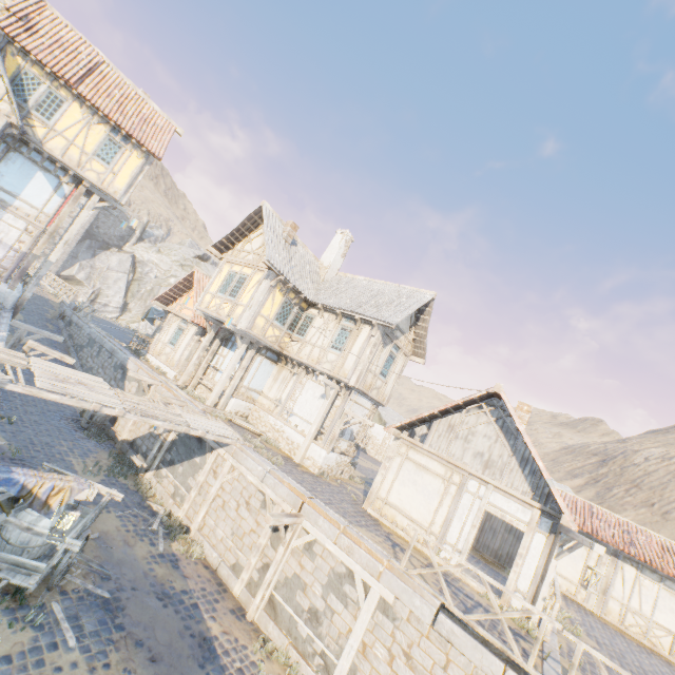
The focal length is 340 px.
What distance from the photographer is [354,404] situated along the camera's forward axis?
15.7 metres

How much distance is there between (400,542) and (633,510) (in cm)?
5262

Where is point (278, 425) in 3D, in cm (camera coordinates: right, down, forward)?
(-279, 420, 1611)

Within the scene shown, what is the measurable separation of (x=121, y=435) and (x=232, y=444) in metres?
7.36

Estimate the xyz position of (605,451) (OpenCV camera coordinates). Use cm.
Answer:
(5334, 2274, 6706)

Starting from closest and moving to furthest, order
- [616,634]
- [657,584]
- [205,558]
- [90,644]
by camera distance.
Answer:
1. [90,644]
2. [205,558]
3. [616,634]
4. [657,584]

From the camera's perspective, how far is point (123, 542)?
9.77 metres

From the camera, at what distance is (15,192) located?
14961 mm

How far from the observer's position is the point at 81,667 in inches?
243

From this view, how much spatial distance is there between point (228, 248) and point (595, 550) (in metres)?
18.3

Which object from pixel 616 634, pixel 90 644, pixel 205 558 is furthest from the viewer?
pixel 616 634

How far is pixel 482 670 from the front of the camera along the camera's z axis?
679 cm

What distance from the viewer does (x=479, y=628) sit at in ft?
23.7

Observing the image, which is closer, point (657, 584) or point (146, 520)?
point (146, 520)

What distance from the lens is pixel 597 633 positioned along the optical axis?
40.0 feet

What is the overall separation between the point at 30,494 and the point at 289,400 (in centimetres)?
1154

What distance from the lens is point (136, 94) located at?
59.5 ft

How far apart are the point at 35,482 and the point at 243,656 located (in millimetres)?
6468

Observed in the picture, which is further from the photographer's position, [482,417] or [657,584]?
[657,584]

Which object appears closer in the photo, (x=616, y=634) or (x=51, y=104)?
(x=616, y=634)

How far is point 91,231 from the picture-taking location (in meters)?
47.6

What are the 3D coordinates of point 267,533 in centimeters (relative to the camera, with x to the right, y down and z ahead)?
(-213, 593, 1023)

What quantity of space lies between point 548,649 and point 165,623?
9.38m
